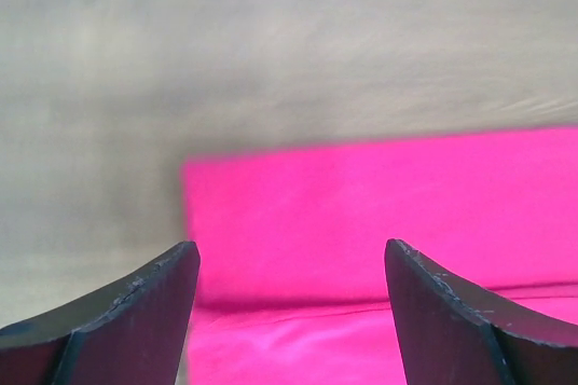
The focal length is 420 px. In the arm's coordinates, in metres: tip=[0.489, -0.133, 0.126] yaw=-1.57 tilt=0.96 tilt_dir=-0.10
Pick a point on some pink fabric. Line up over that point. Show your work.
Pink fabric: pixel (524, 214)
Spot straight below the gripper: (266, 237)
Error right in the image ~ 0.173 m
Error up in the image ~ 0.013 m
Image right, in the arm's axes = (cos(yaw), sin(yaw)) = (cos(-1.57), sin(-1.57)) = (0.001, -1.000)
Image up, in the arm's axes = (-sin(yaw), cos(yaw)) = (1.000, 0.001)
Move = error right * image right + error up * image up = 0.173 * (0.001, -1.000) + 0.013 * (1.000, 0.001) = (0.013, -0.173) m
Target = tip + move = (0.489, -0.133) + (0.013, -0.173) = (0.502, -0.306) m
Length of the move = sqrt(0.013**2 + (-0.173)**2) = 0.173 m
Already lined up (within 0.02 m)? 0.173 >= 0.02, so no
